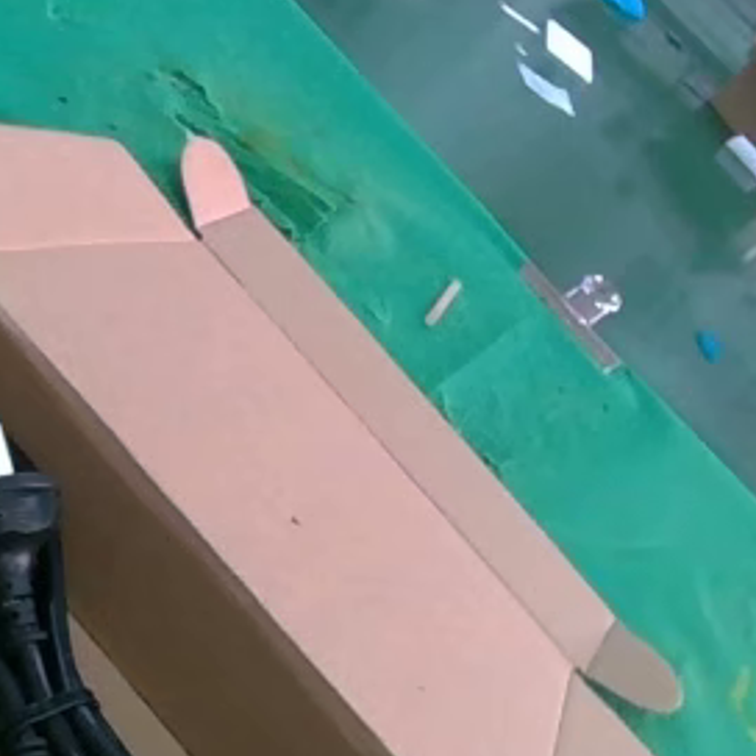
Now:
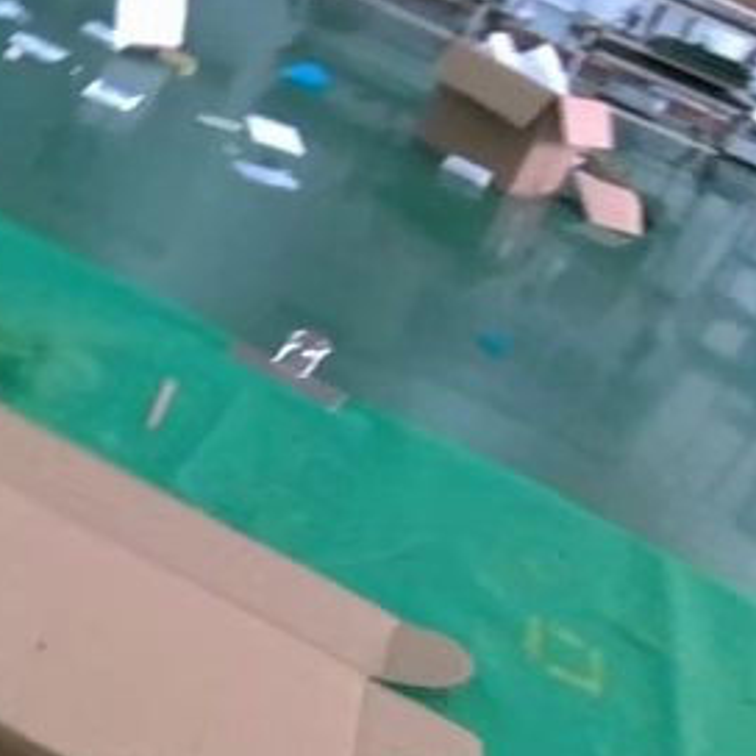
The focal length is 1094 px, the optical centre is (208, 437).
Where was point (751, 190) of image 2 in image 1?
out of view
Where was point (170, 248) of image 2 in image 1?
[422, 129]
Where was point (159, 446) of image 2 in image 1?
[431, 347]
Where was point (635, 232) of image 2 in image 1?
out of view
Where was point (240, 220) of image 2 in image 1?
[500, 125]
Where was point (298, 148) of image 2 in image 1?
[587, 73]
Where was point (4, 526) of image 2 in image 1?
[275, 376]
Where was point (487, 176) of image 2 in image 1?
out of view
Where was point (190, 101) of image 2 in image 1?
out of view
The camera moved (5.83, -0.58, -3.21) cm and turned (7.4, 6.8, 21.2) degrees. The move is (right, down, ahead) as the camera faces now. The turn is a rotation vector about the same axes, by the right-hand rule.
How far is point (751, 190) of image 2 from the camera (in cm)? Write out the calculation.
Same point in image 1: out of view, so can't triangulate
Estimated depth ≈ 593.4 cm
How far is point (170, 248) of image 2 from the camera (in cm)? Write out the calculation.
Same point in image 1: (422, 129)
Lens distortion: small
Without the rotation = (422, 129) rotated by (-7.4, -6.8, -21.2) degrees = (193, 246)
Shift in x = 193 - 170 = 23 px
Pixels from centre = 193 - 208 = -15 px
Depth = (focal length * move right - pixels from centre * move ahead) / shift = (1094 * 5.83 - (-15) * (-3.21)) / 23 = (6378.02 - 48.15) / 23 = 6329.87 / 23 = 275.2 cm
